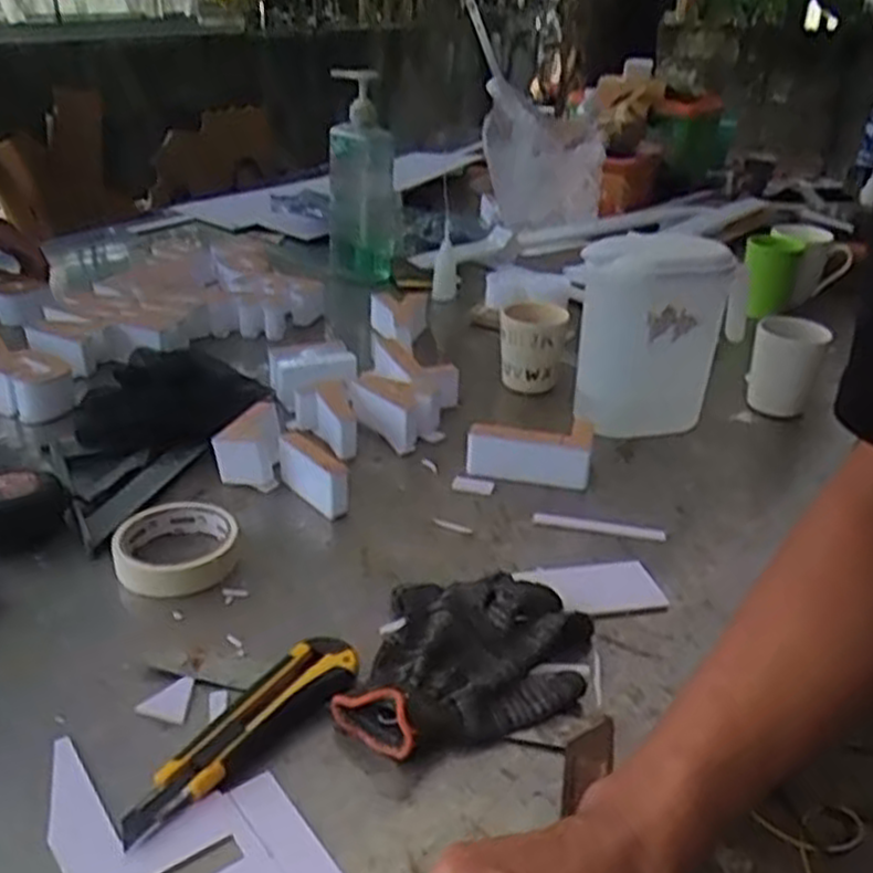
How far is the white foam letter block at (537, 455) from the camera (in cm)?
77.5
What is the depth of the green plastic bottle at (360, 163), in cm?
116.3
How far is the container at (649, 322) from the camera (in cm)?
82.3
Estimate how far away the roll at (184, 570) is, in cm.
64.1
